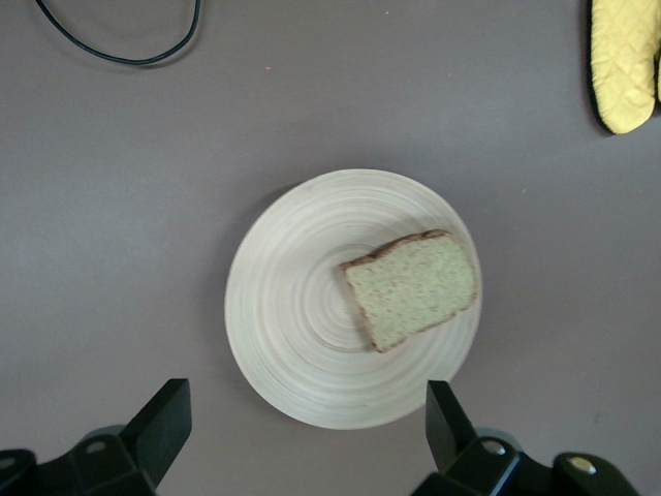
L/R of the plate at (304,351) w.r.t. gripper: Left
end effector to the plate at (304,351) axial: 29.9 centimetres
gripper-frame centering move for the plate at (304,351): 2.5 centimetres left, then 8.1 centimetres down
